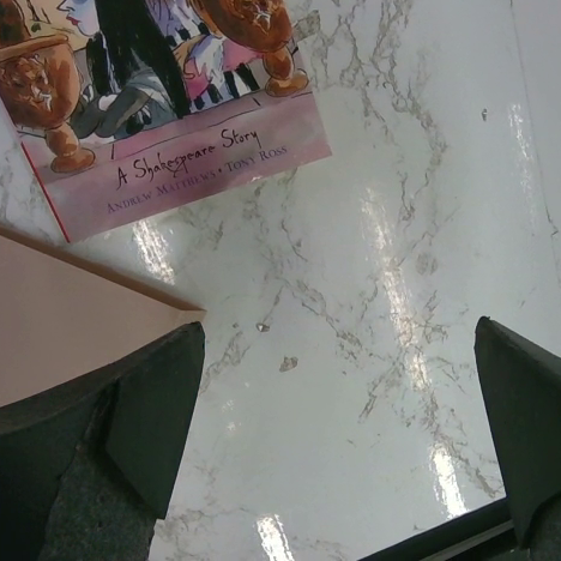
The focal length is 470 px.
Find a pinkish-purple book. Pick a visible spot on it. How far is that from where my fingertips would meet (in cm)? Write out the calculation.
Where the fingertips would meet: pixel (338, 334), depth ~ 14.9 cm
Pinkish-purple book: pixel (154, 98), depth ~ 20.4 cm
Forward = object depth - fingertip depth = 20.4 - 14.9 = 5.5 cm
Right of the fingertips ~ -8.1 cm
Down from the fingertips ~ -9.6 cm
Straight-line distance = sqrt(forward**2 + right**2 + down**2) = sqrt(5.5**2 + (-8.1)**2 + (-9.6)**2) = 13.7 cm
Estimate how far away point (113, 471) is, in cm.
9.1
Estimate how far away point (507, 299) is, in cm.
27.6
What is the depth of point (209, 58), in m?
0.202
